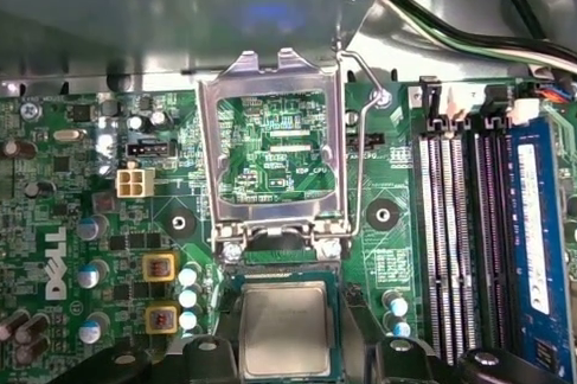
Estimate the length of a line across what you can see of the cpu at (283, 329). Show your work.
Physical size ≈ 3.3 cm
Edges: (281, 282), (286, 377)
Size in the image = √((286 - 281)² + (377 - 282)²) = 95 px
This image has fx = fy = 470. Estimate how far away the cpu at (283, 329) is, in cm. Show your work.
Depth = focal length × physical size / size in the image = 470 × 3.3 / 95 = 16.3 cm
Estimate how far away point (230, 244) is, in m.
0.171
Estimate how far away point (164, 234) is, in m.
0.173
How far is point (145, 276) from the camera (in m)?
0.165
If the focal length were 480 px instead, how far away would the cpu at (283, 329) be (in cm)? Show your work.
Depth = focal length × physical size / size in the image = 480 × 3.3 / 95 = 16.7 cm
